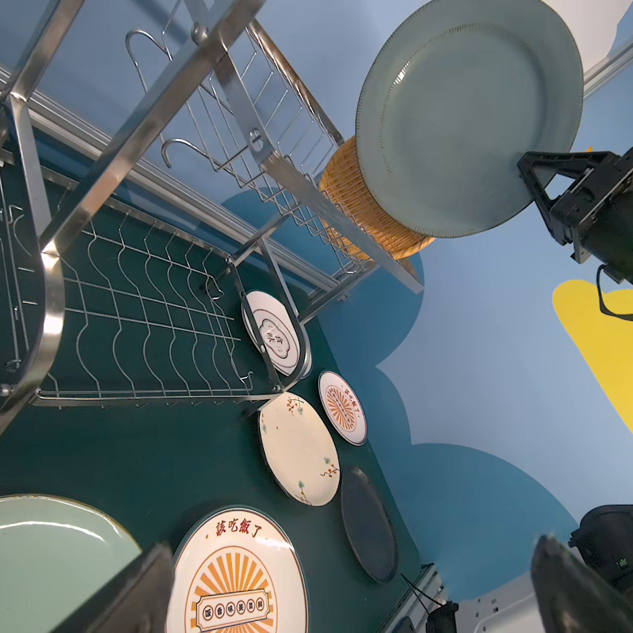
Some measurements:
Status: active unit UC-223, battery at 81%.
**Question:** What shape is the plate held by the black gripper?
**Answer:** Round

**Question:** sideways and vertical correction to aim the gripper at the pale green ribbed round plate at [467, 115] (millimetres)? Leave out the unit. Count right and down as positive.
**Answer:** [114, -116]

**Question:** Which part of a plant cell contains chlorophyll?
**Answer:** The chloroplasts

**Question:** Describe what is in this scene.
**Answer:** A metal dish rack stands on a dark green surface, with several plates lying around it and a woven basket in its upper part. A black robotic gripper holds a round grey-green plate above the table. The wall behind is painted in shades of blue with a patch of yellow.

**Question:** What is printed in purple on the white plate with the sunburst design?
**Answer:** The print isn't purple; it's orange and red.

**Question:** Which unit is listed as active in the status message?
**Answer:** The active unit is UC-223.

